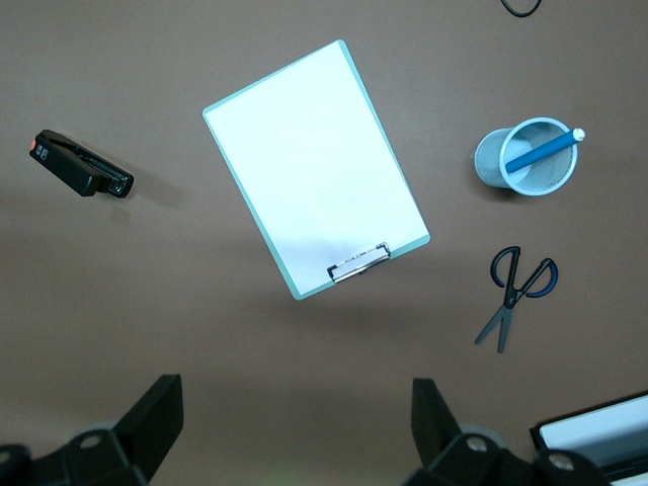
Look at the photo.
Prompt: Not the length, the width: how wide is the clipboard @ (300, 137)? I need it in cm. Use a full sentence.
Response: The real width of the clipboard @ (300, 137) is roughly 22.2 cm.

Prompt: Estimate depth: the clipboard @ (300, 137). I need it in cm. Use a full sentence.
Response: The clipboard @ (300, 137) has a depth from the camera of 55.5 cm.

Prompt: Estimate the camera's range to the blue marker @ (572, 137). I need it in cm. Use a full sentence.
Response: The distance between the lens and the blue marker @ (572, 137) is 43.3 cm.

Prompt: What's the spatial distance between the blue marker @ (572, 137) and the clipboard @ (300, 137)? I need it in cm. Use a full sentence.
Response: The actual distance between the blue marker @ (572, 137) and the clipboard @ (300, 137) is close to 33.6 cm.

